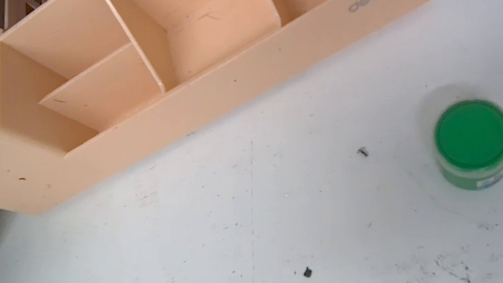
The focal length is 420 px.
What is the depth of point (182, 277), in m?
0.268
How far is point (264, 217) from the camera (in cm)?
25.5
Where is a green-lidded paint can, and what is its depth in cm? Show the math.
Location: (472, 134)
Edge pixels: (473, 100), (473, 189)
Apparent span = 189 - 100 = 89 px
True span ≈ 3.8 cm
Distance from the camera = focal length · true span / apparent span = 420 · 3.8 / 89 = 17.9 cm
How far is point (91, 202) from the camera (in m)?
0.320
